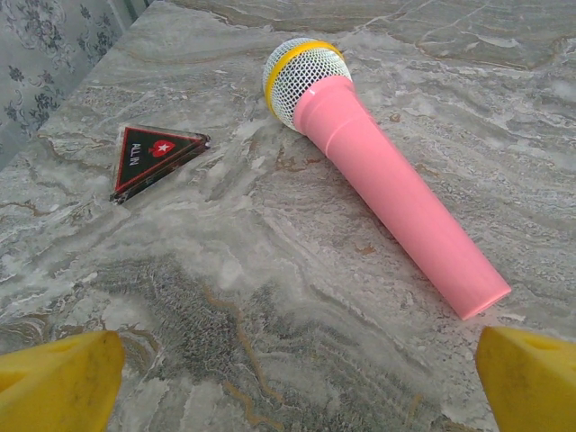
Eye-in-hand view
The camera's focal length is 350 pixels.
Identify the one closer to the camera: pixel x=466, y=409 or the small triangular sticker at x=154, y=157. pixel x=466, y=409
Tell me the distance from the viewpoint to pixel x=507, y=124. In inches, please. 8.3 in
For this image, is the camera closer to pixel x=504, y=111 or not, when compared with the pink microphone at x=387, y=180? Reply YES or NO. NO
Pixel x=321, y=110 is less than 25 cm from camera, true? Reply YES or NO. YES
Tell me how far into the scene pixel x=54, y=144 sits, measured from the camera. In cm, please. 25.0 cm
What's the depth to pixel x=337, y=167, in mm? 185 mm
